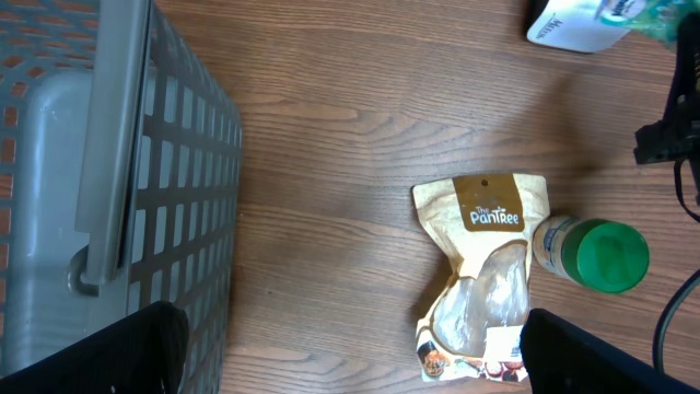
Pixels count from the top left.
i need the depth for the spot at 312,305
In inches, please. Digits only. 16.2
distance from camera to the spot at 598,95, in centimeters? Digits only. 40.1
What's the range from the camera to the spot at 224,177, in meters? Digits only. 0.326
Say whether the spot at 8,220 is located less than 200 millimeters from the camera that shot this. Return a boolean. False
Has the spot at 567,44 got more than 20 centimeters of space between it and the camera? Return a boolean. True
